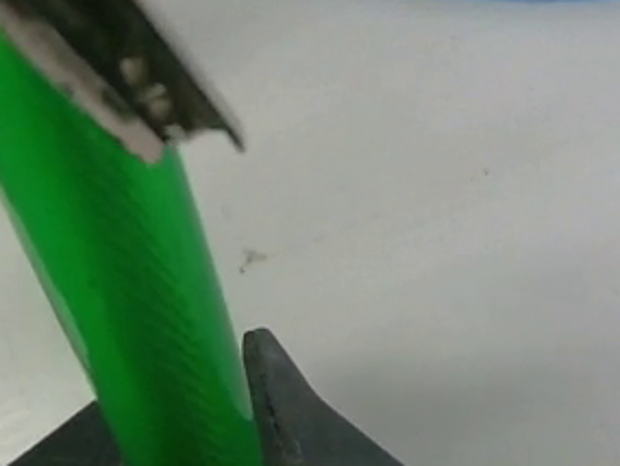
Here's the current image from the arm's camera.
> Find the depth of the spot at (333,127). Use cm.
26.7 cm
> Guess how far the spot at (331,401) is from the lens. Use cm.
23.4 cm
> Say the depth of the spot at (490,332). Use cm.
24.3 cm
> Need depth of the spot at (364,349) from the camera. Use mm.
240 mm
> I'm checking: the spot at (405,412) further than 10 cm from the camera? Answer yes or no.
Yes
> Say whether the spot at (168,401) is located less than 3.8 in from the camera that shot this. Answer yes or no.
Yes
